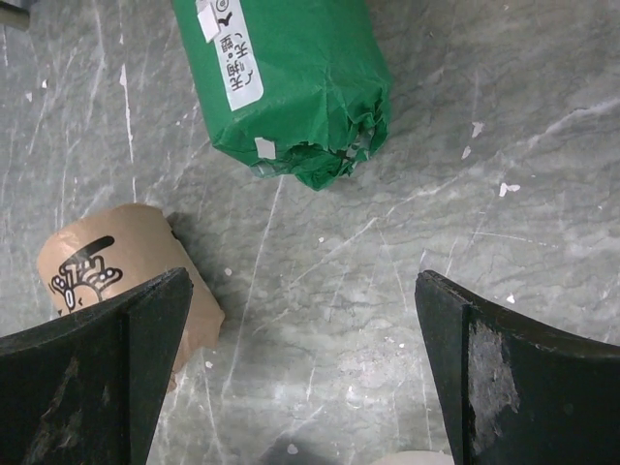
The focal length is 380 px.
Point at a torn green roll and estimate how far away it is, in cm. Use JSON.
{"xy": [294, 79], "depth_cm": 17.4}
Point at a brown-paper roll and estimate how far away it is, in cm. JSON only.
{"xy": [114, 249], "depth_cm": 28.4}
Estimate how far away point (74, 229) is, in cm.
28.4
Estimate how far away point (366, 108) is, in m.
0.193
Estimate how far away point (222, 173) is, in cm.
33.0
